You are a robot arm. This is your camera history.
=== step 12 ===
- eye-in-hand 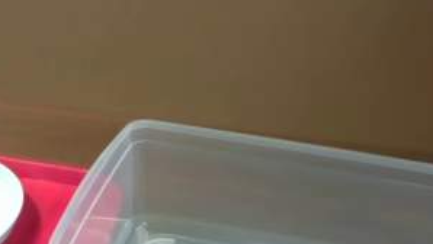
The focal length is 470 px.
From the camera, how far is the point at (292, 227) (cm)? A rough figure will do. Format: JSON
{"estimate_cm": 39}
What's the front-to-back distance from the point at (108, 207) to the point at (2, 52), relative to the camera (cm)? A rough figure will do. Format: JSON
{"estimate_cm": 28}
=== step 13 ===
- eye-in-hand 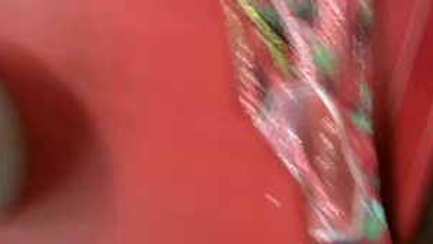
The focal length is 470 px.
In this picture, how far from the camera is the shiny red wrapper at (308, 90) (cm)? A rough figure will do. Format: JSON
{"estimate_cm": 19}
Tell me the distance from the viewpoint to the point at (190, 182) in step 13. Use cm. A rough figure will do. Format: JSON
{"estimate_cm": 20}
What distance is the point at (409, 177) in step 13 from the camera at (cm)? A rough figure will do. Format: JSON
{"estimate_cm": 18}
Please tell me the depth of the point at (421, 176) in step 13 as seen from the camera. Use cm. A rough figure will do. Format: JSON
{"estimate_cm": 17}
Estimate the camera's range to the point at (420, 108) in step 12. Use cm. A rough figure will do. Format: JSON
{"estimate_cm": 59}
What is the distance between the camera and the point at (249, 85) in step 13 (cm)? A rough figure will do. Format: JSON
{"estimate_cm": 19}
